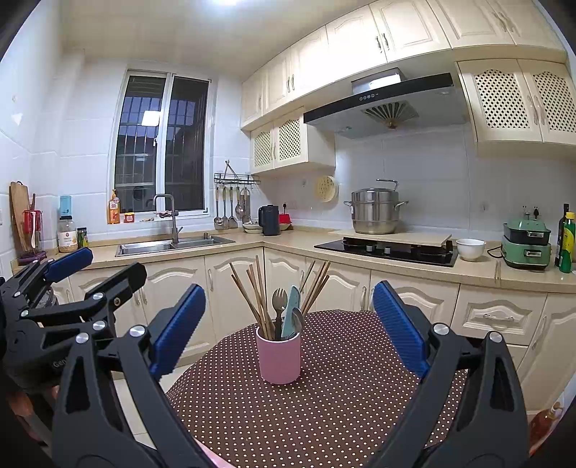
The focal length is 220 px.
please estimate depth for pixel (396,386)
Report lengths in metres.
0.29
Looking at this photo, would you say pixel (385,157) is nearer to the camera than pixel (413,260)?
Nope.
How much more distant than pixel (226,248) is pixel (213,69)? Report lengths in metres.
0.35
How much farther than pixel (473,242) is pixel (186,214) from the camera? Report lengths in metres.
0.93
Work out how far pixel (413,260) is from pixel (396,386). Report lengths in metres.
0.65
